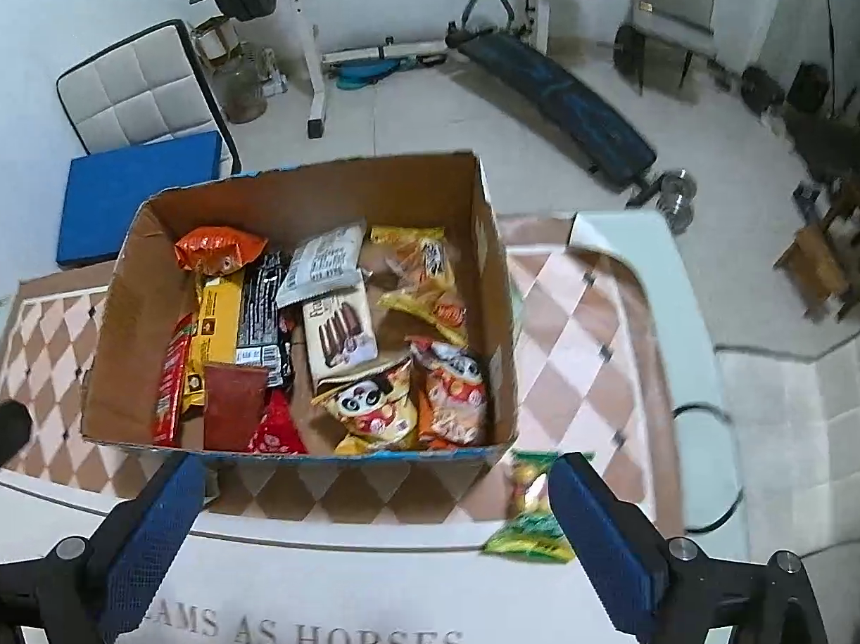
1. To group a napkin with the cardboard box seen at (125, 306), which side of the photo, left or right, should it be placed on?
Left.
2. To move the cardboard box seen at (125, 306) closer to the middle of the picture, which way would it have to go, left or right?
Right.
